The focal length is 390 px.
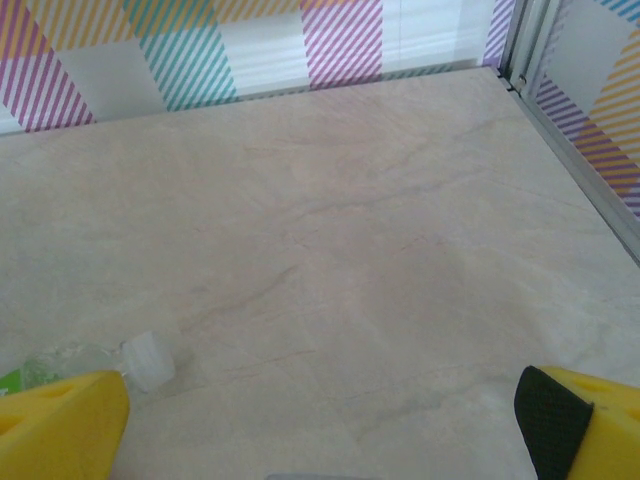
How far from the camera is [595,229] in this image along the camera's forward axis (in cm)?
29.2

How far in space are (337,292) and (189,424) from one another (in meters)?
0.126

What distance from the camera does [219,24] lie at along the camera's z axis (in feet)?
1.343

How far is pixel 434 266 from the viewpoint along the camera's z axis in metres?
0.286

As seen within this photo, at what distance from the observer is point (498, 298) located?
0.265 metres

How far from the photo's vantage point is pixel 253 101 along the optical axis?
45.1 centimetres

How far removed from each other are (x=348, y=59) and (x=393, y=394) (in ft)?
1.227

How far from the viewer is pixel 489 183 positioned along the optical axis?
1.090 ft

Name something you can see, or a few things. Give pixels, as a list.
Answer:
- white-capped clear bottle [140,360]

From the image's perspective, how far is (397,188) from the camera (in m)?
0.340

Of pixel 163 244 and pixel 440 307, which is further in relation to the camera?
pixel 163 244

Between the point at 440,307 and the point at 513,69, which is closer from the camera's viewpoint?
the point at 440,307

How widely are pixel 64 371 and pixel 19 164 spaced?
1.031ft

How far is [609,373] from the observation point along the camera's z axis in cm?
22.8

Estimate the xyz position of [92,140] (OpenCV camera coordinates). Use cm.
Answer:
(-24.8, -11.2, 43.4)

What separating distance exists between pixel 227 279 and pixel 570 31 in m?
0.423

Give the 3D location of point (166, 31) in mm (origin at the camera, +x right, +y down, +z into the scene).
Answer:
(-156, -220, 407)

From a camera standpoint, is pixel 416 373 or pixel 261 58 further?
pixel 261 58
